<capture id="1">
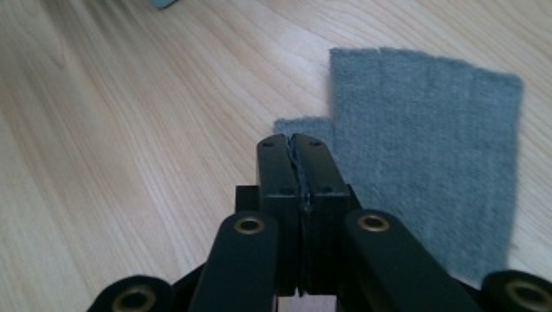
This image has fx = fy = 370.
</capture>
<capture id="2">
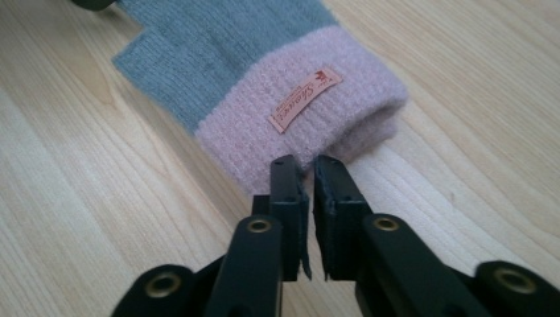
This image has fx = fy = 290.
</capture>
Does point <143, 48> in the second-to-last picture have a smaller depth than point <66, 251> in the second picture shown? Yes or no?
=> no
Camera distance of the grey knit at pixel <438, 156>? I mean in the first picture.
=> 169mm
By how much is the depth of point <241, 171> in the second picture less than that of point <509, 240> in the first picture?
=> 67mm
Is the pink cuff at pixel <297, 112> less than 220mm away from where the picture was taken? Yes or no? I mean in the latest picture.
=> yes
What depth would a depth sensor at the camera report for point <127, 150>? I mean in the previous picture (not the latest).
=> 187mm
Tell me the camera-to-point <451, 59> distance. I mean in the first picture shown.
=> 185mm
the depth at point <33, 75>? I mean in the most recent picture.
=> 157mm
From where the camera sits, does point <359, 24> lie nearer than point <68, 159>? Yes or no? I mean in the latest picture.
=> no
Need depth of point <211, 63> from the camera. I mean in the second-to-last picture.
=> 199mm
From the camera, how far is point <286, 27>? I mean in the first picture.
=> 203mm
